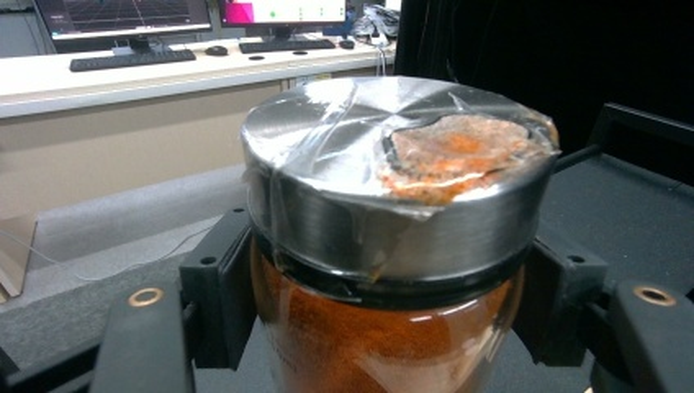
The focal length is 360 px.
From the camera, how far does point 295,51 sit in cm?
164.8

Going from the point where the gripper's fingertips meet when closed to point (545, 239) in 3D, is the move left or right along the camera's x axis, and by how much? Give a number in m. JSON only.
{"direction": "right", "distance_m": 0.035}

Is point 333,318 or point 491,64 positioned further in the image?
point 491,64

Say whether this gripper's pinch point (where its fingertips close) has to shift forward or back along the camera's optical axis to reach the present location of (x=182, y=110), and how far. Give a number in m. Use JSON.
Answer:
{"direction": "forward", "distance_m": 1.249}

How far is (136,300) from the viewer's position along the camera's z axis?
6.4 centimetres

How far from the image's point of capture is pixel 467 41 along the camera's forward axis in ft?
4.070

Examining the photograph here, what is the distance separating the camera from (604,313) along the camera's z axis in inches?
2.71

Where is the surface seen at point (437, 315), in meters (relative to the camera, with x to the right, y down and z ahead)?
(0.016, 0.021, 0.062)

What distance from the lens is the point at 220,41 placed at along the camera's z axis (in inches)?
69.18

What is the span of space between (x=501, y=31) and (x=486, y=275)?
130.2 cm

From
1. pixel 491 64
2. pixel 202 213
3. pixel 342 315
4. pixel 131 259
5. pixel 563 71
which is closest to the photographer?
pixel 342 315

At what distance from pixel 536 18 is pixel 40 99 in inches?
60.59

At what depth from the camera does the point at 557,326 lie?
0.075 meters

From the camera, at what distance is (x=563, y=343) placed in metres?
0.076

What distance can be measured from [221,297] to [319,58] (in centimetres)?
163.7

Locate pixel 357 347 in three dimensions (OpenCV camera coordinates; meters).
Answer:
(0.002, 0.028, 0.065)

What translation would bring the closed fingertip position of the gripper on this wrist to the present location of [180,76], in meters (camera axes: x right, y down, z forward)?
(-0.635, -0.464, 1.221)

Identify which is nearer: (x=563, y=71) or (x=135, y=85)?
(x=563, y=71)

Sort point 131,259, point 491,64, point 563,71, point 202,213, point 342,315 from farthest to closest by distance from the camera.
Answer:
point 202,213 > point 131,259 > point 491,64 > point 563,71 > point 342,315

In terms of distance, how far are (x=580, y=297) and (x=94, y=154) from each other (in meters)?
1.539

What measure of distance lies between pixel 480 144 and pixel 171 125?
150.5 cm

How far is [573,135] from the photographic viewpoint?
1.066m

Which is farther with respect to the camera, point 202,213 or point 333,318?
point 202,213

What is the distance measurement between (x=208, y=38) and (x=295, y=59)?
21.27 inches

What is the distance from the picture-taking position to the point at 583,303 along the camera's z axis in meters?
0.073

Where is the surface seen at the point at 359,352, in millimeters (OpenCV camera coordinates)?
(2, 29, 65)

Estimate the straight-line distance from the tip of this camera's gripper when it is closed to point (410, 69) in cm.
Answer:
126.2
